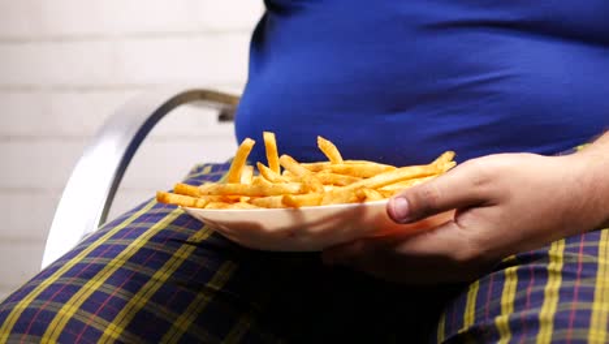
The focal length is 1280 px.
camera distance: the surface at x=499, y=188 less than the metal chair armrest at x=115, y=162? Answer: yes
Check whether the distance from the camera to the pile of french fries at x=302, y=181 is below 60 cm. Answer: no
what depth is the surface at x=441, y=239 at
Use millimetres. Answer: It's 930 mm away.
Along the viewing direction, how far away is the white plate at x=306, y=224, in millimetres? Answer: Approximately 883 mm.
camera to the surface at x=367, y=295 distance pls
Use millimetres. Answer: The surface at x=367, y=295 sits about 1095 mm away.
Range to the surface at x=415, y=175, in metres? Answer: Roughly 0.921 m from the viewpoint.
